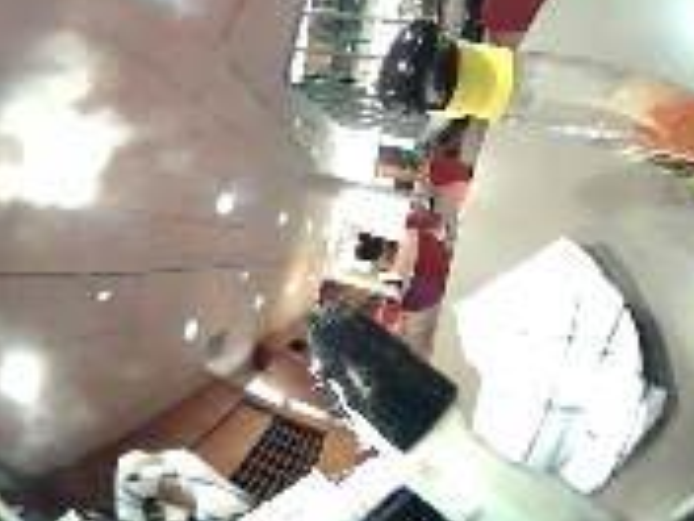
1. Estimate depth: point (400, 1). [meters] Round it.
3.84 m
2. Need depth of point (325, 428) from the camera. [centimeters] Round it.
423 cm
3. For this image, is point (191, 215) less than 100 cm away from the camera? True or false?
False
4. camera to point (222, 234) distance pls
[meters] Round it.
3.56 m
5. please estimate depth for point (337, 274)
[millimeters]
6952 mm
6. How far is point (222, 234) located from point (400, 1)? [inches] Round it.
185 in
